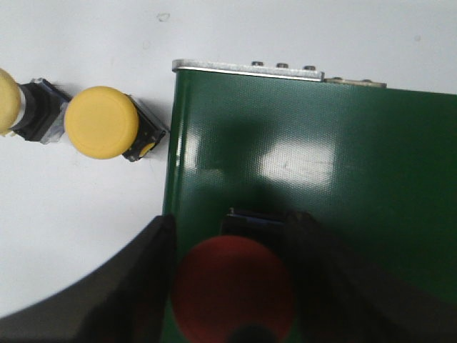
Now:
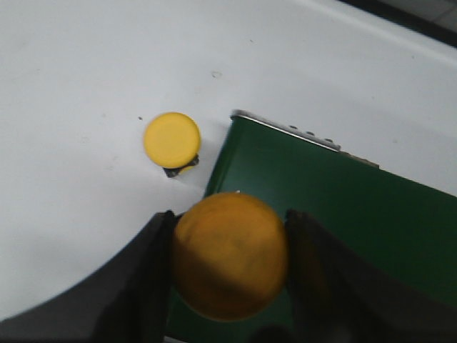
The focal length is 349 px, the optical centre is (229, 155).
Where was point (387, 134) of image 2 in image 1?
[404, 31]
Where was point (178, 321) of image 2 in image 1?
[166, 333]
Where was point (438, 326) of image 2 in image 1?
on the gripper
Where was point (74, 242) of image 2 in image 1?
[59, 253]
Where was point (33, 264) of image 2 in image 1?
[25, 283]
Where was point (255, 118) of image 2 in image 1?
[200, 67]
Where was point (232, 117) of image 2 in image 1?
[174, 71]
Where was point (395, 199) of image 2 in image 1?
[418, 123]
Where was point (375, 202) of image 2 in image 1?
[391, 135]
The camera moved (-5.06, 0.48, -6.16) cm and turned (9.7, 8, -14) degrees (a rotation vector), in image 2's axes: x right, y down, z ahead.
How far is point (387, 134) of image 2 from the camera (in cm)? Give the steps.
In image 1: (404, 31)
Lens distortion: small
Without the rotation = (404, 31) rotated by (-9.7, -8, 14) degrees = (358, 135)
Shift in x = 358 − 387 = -29 px
Pixels from centre = 358 − 229 = 129 px
Depth = (focal length × move right − pixels from centre × move ahead) / shift = (349 × (-5.06) − 129 × (-6.16)) / (-29) = (-1765.94 − (-794.64)) / (-29) = -971.3 / (-29) = 33.5 cm
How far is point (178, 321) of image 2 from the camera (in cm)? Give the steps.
In image 1: (166, 333)
Lens distortion: small
Without the rotation = (166, 333) rotated by (-9.7, -8, 14) degrees = (48, 395)
Shift in x = 48 − 178 = -130 px
Pixels from centre = 48 − 229 = -181 px
Depth = (focal length × move right − pixels from centre × move ahead) / shift = (349 × (-5.06) − (-181) × (-6.16)) / (-130) = (-1765.94 − 1114.96) / (-130) = -2880.9 / (-130) = 22.2 cm
